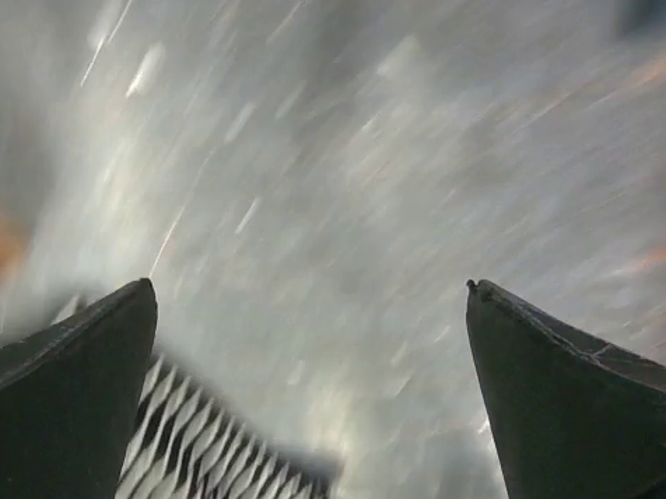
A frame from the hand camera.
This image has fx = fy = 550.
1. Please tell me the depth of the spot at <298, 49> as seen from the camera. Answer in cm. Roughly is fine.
23 cm
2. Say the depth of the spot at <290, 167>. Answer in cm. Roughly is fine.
26 cm
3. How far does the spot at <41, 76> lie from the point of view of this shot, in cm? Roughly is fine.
23 cm
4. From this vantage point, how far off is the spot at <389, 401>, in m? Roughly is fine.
0.32 m
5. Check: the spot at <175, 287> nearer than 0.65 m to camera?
yes
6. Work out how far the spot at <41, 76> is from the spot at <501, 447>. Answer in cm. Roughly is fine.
23 cm
